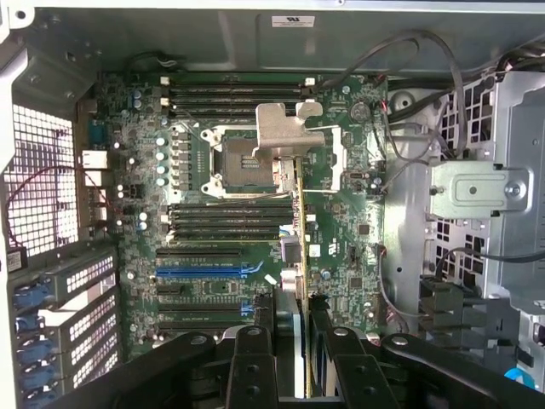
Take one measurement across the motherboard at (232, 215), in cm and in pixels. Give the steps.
Real size ≈ 28.1 cm
Endpoints: (115, 216), (383, 215)
Size in the image = √((383 - 115)² + (216 - 215)²) = 268 px
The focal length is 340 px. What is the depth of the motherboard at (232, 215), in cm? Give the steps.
Depth = focal length · real size / size in the image = 340 · 28.1 / 268 = 35.6 cm
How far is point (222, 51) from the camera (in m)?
0.29
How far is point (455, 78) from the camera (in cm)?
26.5
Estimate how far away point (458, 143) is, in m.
0.29
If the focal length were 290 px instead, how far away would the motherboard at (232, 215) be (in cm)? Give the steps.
Depth = focal length · real size / size in the image = 290 · 28.1 / 268 = 30.4 cm
